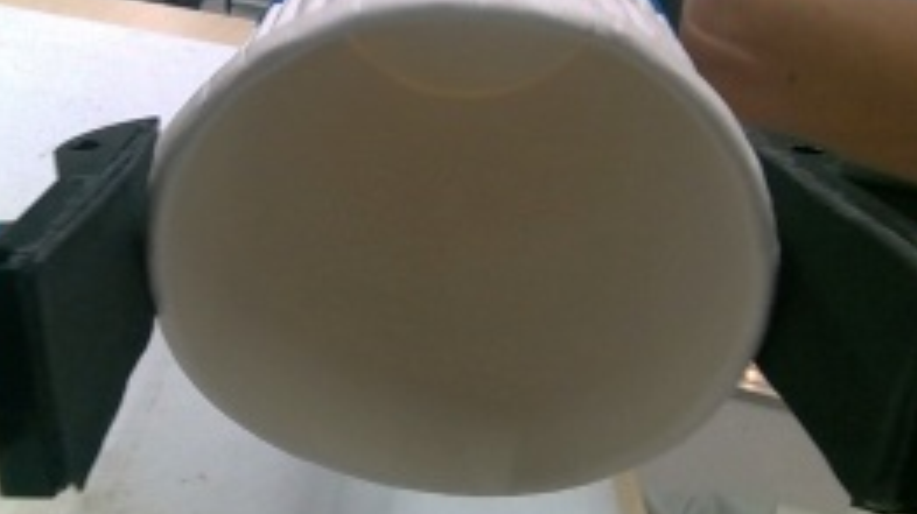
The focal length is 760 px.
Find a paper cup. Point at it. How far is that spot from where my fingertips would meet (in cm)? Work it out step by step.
Where the fingertips would meet: at (429, 210), depth ≈ 11.4 cm
Paper cup: at (463, 250), depth ≈ 8.7 cm
Forward = object depth - fingertip depth = 8.7 - 11.4 = -2.7 cm
Right of the fingertips ≈ 0.2 cm
Down from the fingertips ≈ 0.3 cm
Distance = sqrt(forward^2 + right^2 + down^2) = sqrt((-2.7)^2 + 0.2^2 + 0.3^2) = 2.7 cm
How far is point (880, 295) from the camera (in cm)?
7.3
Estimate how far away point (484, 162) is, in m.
0.083
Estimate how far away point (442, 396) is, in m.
0.091
